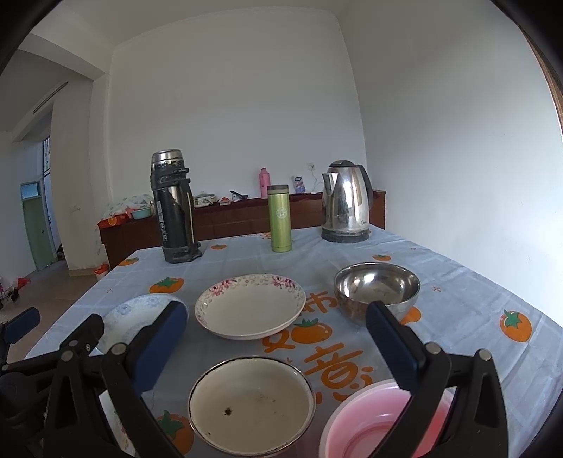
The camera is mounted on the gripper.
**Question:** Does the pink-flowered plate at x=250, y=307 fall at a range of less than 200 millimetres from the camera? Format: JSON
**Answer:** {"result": false}

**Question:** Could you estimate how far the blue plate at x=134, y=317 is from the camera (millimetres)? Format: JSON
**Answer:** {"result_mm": 306}

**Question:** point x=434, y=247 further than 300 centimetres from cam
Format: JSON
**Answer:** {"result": false}

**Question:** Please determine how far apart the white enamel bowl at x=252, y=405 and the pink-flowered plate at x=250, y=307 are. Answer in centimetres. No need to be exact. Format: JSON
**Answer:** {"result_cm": 20}

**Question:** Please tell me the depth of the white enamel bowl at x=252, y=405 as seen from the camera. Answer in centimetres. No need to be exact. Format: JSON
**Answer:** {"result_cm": 17}

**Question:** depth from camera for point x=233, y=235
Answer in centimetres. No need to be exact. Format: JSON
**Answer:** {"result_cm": 234}

